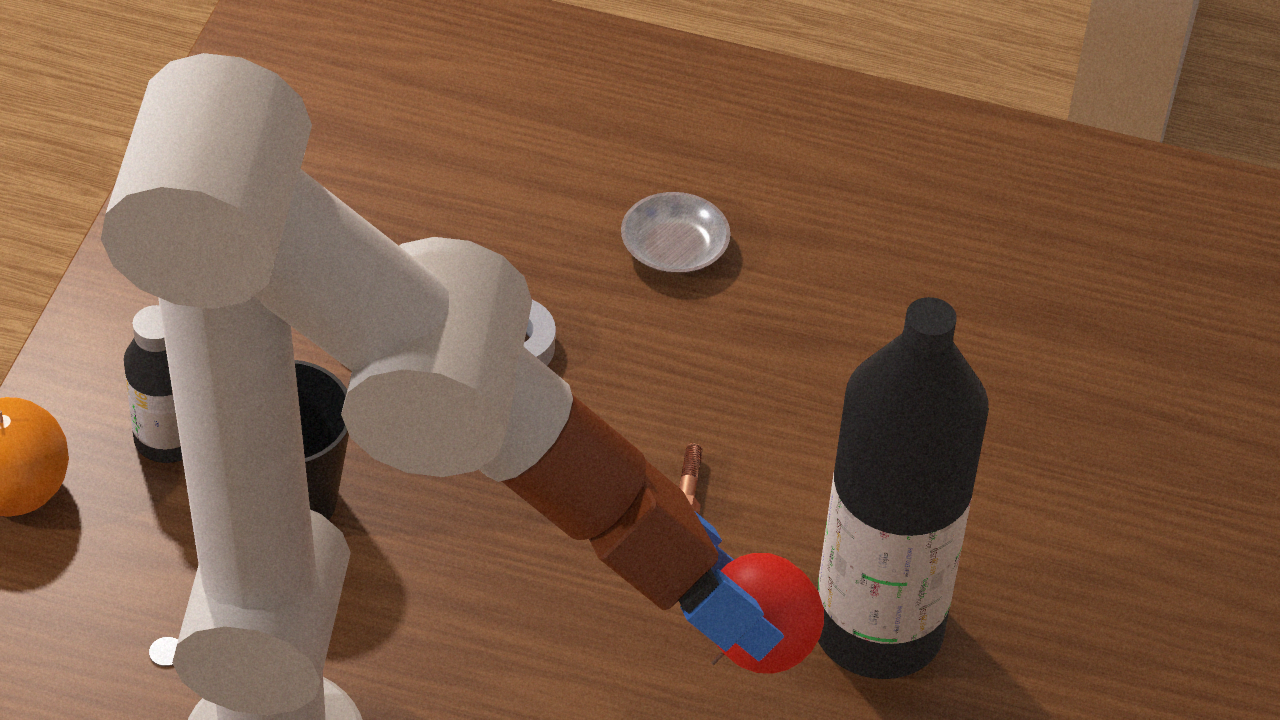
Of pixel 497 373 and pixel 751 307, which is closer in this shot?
pixel 497 373

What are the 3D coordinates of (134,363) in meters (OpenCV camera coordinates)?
(-0.337, 0.002, 2.088)

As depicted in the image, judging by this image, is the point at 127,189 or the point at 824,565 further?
the point at 824,565

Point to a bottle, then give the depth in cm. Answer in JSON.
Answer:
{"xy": [901, 498], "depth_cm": 191.4}

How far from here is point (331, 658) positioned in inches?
80.76

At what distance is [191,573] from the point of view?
209.1 centimetres

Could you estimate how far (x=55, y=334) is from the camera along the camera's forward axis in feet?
7.293

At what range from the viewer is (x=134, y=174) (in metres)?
1.540

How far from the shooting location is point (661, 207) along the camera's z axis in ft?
7.594

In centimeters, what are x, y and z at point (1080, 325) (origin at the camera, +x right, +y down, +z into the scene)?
(31.9, -2.5, 227.0)

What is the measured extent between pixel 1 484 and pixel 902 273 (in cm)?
67.1

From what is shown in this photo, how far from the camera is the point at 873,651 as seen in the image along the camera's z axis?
6.683 feet

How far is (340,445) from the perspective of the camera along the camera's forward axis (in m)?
2.054

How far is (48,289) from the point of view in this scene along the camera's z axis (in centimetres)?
337.3

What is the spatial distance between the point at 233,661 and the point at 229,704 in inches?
1.79

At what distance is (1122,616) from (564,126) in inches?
23.13

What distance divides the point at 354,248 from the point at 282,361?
96 mm

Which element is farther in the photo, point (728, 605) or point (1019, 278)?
point (1019, 278)
